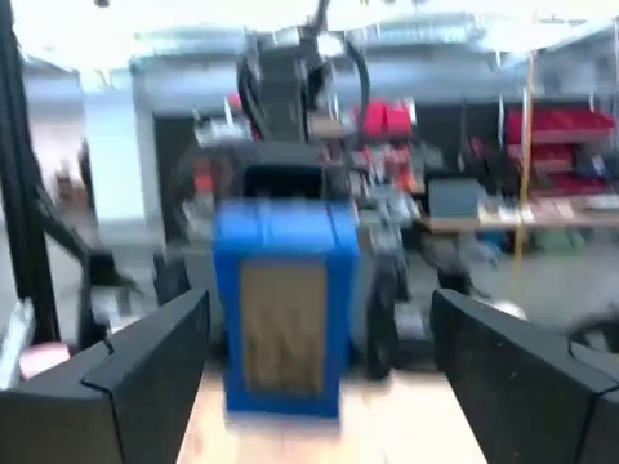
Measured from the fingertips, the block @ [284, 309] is 10 millimeters away.
